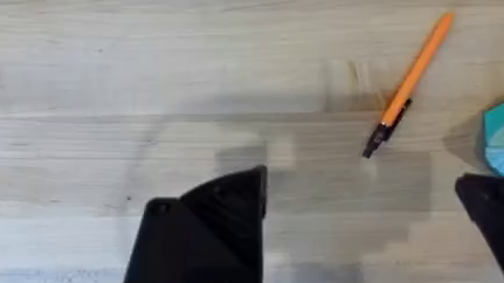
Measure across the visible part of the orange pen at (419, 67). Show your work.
True size ≈ 14.7 cm
Opposite edges: (368, 157), (451, 12)
Size in the image = √((451 - 368)² + (157 - 12)²) = 167 px
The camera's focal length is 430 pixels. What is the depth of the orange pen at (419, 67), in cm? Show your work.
Distance from the camera = focal length × true size / size in the image = 430 × 14.7 / 167 = 37.9 cm
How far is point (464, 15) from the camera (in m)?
0.38
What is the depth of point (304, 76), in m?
0.38
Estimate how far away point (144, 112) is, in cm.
38.4
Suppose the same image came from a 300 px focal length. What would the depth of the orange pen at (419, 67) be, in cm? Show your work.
Distance from the camera = focal length × true size / size in the image = 300 × 14.7 / 167 = 26.4 cm
